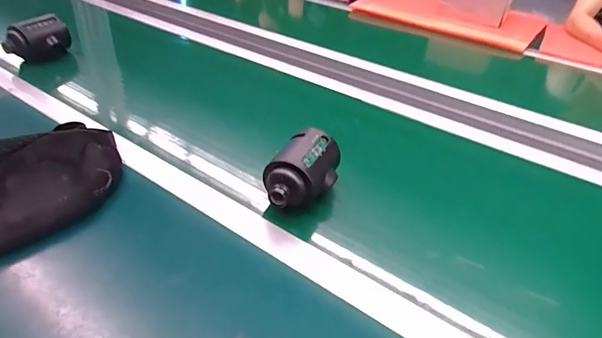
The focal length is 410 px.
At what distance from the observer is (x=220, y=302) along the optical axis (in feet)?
1.440

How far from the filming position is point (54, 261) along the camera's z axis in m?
0.475

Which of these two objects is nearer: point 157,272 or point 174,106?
point 157,272

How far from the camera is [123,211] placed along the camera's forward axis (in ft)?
1.735

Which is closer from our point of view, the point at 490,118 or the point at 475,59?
the point at 490,118

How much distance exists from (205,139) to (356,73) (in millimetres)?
764

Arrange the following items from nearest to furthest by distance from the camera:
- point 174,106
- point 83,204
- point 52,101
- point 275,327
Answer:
1. point 275,327
2. point 83,204
3. point 52,101
4. point 174,106

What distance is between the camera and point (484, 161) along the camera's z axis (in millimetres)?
801

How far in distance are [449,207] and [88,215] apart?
71.6 centimetres

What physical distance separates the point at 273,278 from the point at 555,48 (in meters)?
1.109

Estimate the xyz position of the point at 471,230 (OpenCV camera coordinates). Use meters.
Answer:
(0.381, 0.139, 0.911)

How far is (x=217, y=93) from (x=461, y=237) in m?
0.788

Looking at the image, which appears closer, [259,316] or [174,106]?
[259,316]

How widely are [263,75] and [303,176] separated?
0.570 metres

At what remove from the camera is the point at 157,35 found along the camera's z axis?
1169 millimetres

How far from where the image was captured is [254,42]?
110.6 centimetres

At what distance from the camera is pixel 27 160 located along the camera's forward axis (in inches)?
20.31

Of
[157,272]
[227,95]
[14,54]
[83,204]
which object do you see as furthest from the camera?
[227,95]

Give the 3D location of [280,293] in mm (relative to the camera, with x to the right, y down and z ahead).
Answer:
(-21, 133, 435)

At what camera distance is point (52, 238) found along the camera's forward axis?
1.624ft

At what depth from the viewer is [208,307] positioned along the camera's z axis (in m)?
0.439

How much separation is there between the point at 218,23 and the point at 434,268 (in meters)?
0.908

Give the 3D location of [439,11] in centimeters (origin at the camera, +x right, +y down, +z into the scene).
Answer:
(44.4, -50.7, 130.9)
